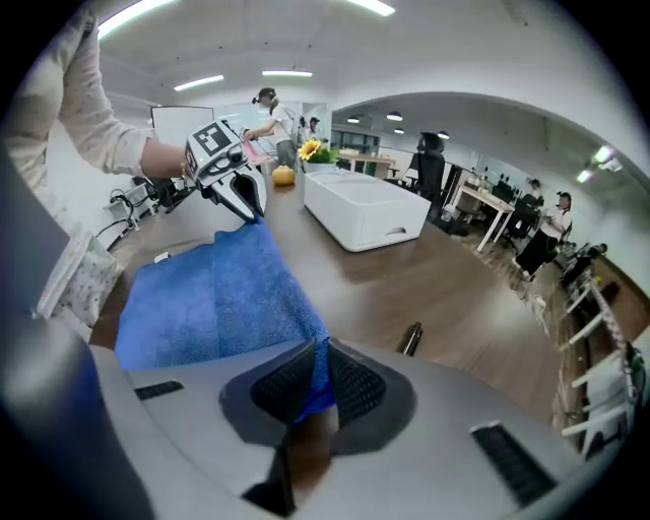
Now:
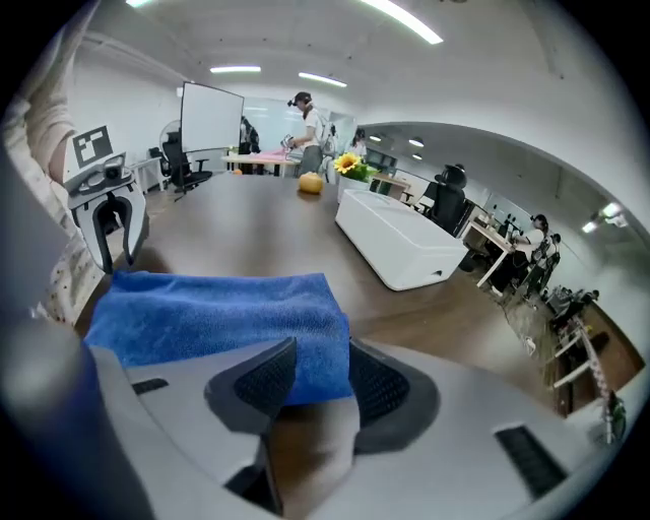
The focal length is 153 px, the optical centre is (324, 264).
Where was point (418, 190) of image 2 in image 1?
[404, 164]
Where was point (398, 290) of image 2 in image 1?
[358, 252]
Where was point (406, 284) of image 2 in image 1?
[363, 244]
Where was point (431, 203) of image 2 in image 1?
[416, 174]
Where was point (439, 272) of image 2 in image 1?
[402, 230]
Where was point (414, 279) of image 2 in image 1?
[370, 238]
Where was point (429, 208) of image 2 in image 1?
[416, 180]
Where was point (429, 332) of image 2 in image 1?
[387, 283]
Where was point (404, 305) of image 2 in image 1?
[363, 262]
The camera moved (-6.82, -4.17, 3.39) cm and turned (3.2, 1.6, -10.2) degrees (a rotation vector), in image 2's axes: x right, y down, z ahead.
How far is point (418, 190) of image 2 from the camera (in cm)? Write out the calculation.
In image 1: (404, 164)
Lens distortion: too large to triangulate
Estimated depth ≈ 239.6 cm
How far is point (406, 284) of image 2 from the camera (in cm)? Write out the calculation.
In image 1: (363, 244)
Lens distortion: too large to triangulate
Estimated depth ≈ 23.6 cm
